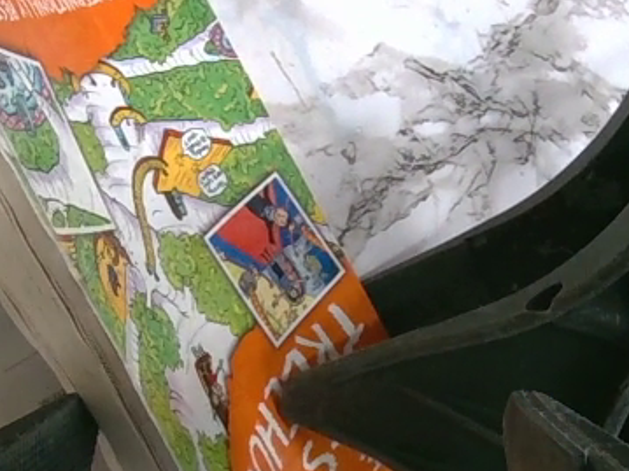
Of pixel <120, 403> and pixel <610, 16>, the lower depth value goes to pixel <120, 403>.
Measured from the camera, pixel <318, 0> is 11.3in away.
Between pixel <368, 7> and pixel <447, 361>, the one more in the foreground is pixel <447, 361>.
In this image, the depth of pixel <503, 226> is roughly 9.2in.
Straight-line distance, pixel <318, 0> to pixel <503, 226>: 4.5in.
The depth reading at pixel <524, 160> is 13.3in.
